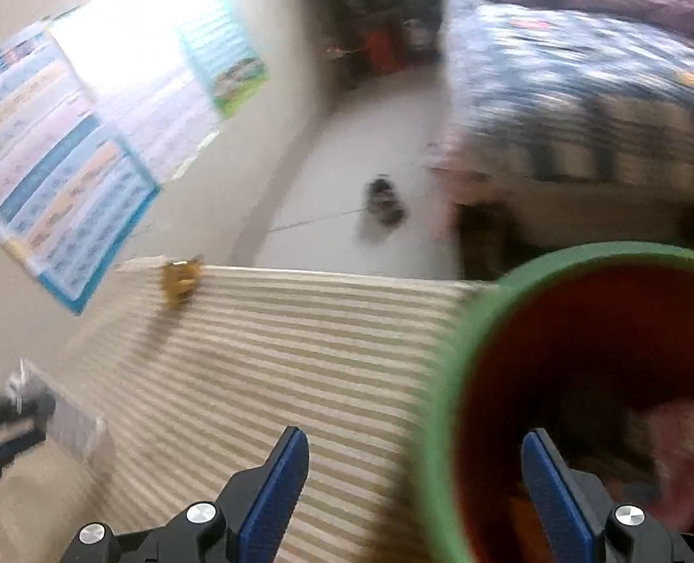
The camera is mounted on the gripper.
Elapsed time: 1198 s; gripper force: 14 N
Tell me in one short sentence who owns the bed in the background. I can't tell from the photo who owns the bed.
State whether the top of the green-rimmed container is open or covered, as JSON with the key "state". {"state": "open"}
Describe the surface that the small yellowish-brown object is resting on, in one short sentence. It is resting on a surface with beige and brown stripes.
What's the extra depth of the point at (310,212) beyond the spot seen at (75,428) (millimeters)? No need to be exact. 1013mm
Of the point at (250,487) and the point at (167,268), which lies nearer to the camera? the point at (250,487)
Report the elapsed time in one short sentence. The elapsed time is 1198 s.
